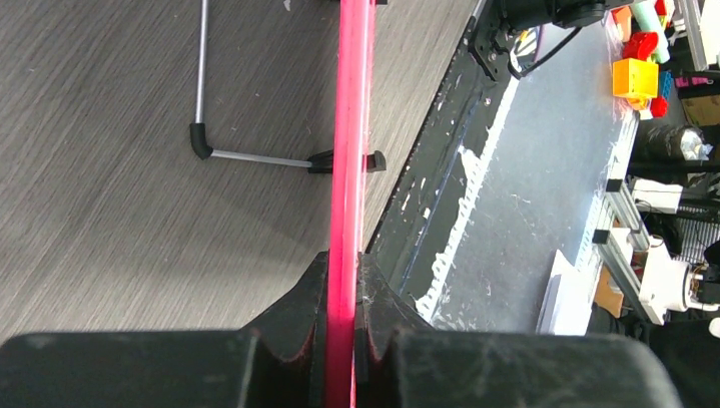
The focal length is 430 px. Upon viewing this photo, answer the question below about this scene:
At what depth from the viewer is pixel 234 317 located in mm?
333

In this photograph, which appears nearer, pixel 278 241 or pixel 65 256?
pixel 65 256

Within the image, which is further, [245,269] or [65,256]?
[245,269]

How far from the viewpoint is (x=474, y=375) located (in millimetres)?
32

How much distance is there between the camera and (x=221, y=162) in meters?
0.321

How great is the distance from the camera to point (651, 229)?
3.474 metres

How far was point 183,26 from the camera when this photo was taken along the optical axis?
11.77 inches

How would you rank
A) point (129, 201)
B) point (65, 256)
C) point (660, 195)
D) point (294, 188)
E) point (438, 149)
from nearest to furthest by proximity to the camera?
1. point (65, 256)
2. point (129, 201)
3. point (294, 188)
4. point (438, 149)
5. point (660, 195)

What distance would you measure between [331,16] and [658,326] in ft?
3.572

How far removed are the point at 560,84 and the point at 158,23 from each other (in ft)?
2.042

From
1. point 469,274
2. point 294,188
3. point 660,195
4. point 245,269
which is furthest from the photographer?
point 660,195

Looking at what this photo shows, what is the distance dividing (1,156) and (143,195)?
0.078 metres

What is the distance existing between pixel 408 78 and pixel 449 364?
0.453 meters

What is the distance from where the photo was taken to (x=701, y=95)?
13.659 feet

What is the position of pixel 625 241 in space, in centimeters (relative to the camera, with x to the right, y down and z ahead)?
(54.5, 7.6, 90.0)

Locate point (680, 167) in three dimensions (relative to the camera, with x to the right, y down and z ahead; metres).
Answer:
(2.103, -0.236, 2.885)

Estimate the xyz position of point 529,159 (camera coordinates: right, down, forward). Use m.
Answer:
(0.247, -0.064, 0.642)

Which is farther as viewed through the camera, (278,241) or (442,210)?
(442,210)

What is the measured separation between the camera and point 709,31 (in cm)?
122.3

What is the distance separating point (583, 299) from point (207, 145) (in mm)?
709

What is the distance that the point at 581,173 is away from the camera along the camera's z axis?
0.775 metres

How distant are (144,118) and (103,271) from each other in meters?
0.103

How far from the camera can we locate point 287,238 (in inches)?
14.33
